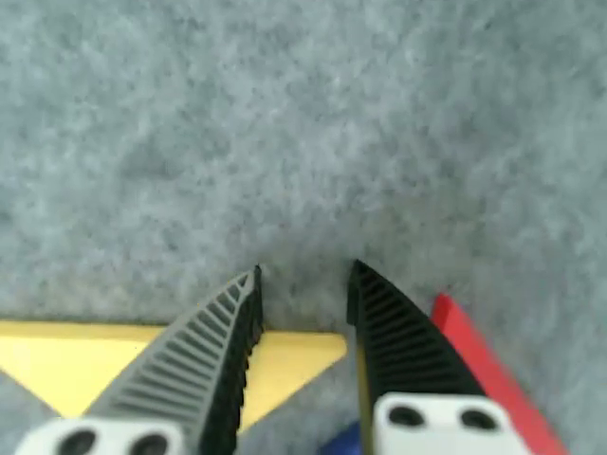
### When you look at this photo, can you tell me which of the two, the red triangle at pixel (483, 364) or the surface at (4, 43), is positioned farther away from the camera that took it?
The red triangle at pixel (483, 364).

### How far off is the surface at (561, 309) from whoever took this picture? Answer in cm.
~14.5 centimeters.

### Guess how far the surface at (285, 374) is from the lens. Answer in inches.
~5.0 inches.

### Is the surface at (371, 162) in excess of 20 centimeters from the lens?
No.

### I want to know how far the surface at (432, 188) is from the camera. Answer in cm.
~12.3 centimeters.

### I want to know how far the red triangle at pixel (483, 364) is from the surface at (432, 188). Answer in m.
~0.059 meters.

